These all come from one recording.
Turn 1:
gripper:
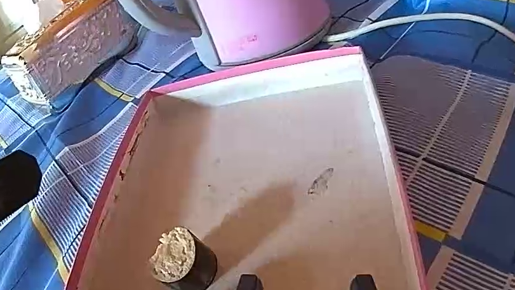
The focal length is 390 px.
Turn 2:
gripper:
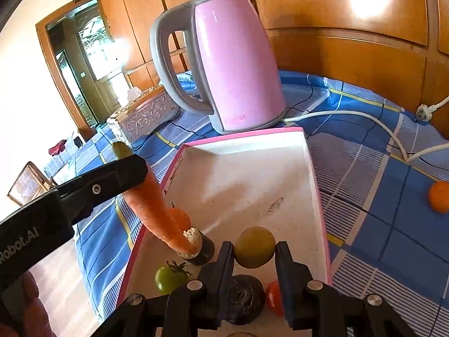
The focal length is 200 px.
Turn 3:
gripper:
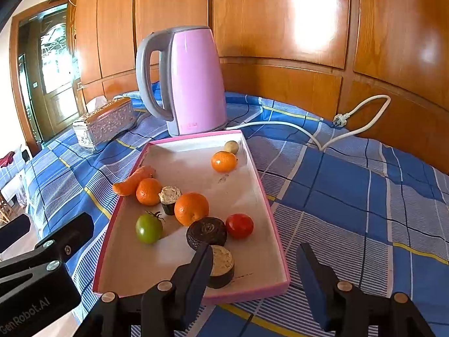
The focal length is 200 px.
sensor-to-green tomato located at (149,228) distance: 0.192 m
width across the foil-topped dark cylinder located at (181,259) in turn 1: 0.036 m
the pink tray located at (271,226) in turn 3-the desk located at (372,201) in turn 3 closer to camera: The pink tray
